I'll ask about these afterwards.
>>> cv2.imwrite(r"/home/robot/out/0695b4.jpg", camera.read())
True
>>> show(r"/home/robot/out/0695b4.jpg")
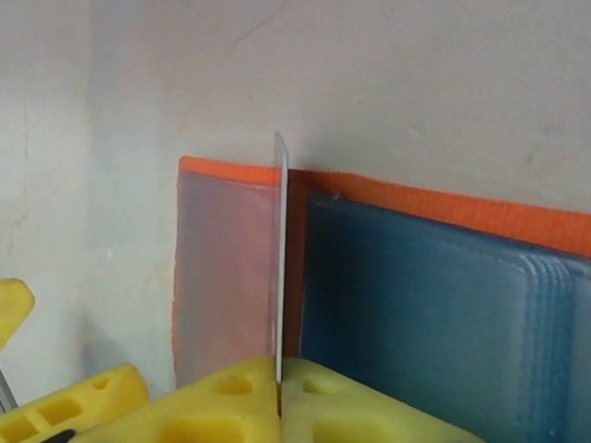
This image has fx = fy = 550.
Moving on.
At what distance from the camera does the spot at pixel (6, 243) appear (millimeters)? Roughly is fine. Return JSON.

{"value_mm": 428}

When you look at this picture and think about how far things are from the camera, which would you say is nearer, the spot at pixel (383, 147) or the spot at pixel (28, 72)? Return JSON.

{"value": "spot at pixel (383, 147)"}

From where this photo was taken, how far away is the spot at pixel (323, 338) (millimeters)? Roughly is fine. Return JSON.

{"value_mm": 121}

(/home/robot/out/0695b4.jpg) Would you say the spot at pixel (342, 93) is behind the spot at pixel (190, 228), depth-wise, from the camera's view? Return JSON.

{"value": false}

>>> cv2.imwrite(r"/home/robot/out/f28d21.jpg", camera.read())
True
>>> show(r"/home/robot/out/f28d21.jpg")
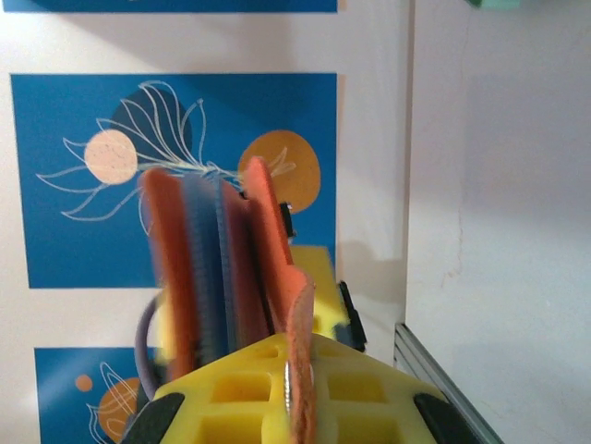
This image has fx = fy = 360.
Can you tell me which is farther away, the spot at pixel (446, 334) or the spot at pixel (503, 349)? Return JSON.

{"value": "spot at pixel (446, 334)"}

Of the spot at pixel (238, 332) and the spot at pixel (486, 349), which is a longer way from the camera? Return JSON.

{"value": "spot at pixel (486, 349)"}

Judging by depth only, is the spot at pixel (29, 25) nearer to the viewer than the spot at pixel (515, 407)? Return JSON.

{"value": false}

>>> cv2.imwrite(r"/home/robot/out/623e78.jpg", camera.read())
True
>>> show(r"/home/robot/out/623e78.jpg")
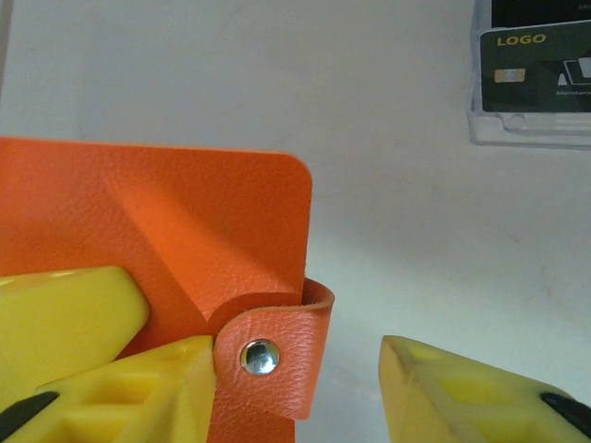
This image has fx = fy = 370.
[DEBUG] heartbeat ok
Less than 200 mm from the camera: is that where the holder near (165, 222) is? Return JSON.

{"value": true}

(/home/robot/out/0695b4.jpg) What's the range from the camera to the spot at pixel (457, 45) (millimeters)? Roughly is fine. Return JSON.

{"value_mm": 98}

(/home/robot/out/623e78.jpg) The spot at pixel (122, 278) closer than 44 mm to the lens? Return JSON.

{"value": false}

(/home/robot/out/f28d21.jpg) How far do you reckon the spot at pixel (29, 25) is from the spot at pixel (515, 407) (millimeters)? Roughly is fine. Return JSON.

{"value_mm": 936}

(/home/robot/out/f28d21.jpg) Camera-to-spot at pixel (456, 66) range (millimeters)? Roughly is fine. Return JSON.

{"value_mm": 472}

